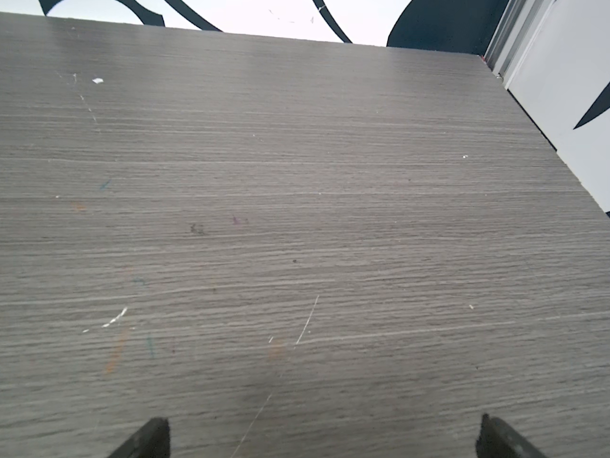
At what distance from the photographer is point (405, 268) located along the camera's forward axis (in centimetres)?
19.0

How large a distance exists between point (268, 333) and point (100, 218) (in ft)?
0.398

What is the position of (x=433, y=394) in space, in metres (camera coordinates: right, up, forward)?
(0.062, -0.075, 0.144)

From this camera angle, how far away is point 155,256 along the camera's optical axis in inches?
7.18

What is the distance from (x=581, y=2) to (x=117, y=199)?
1.539ft

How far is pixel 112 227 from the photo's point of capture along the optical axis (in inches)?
7.60

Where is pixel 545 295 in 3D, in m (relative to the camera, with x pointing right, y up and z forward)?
(0.150, -0.039, 0.186)

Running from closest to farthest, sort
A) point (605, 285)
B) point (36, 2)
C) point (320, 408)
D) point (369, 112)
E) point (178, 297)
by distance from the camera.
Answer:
point (320, 408) → point (178, 297) → point (605, 285) → point (369, 112) → point (36, 2)

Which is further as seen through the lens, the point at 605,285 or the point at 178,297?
the point at 605,285

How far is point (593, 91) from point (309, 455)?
410mm

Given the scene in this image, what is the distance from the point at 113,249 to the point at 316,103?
0.201m

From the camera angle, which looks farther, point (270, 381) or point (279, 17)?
point (279, 17)

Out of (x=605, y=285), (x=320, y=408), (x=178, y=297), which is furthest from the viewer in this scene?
(x=605, y=285)

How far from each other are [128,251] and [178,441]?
3.92 inches

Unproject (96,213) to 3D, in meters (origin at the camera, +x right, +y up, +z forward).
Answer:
(-0.122, 0.008, 0.199)

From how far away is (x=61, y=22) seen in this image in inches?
13.83

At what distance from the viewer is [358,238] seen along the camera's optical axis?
203 mm

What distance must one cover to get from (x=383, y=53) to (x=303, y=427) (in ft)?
1.252

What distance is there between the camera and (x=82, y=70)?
0.299 metres

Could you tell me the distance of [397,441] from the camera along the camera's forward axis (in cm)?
13.1

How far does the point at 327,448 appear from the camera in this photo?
12.8 centimetres

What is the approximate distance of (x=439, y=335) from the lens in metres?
0.164

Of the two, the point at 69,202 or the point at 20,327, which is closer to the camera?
the point at 20,327
